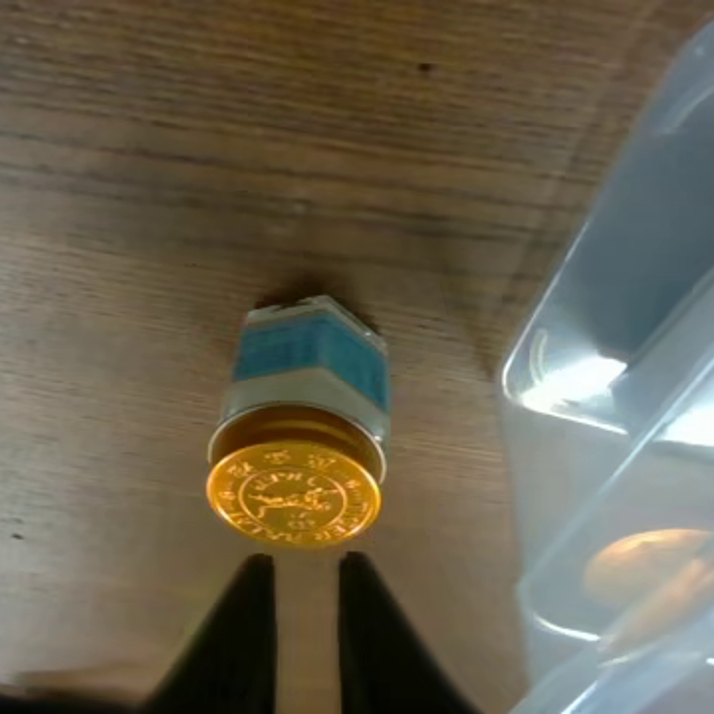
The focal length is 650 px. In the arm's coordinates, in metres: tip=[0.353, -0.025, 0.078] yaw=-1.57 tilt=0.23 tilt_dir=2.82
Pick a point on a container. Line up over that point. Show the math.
Container: at (296, 455)
Going straight down, the gripper lands at: (336, 275)
Error right in the image: about -0.005 m
Error up in the image: about -0.013 m
Image right, in the arm's axes = (cos(yaw), sin(yaw)) = (cos(-1.57), sin(-1.57)) = (0.001, -1.000)
Image up, in the arm's axes = (-sin(yaw), cos(yaw)) = (1.000, 0.001)
Move = error right * image right + error up * image up = -0.005 * (0.001, -1.000) + (-0.013) * (1.000, 0.001) = (-0.013, 0.005) m
Goal = tip + move = (0.353, -0.025) + (-0.013, 0.005) = (0.340, -0.020) m
Length of the move = sqrt((-0.013)^2 + 0.005^2) = 0.014 m
Lined up already (within 0.02 m)? 0.014 < 0.02, so yes
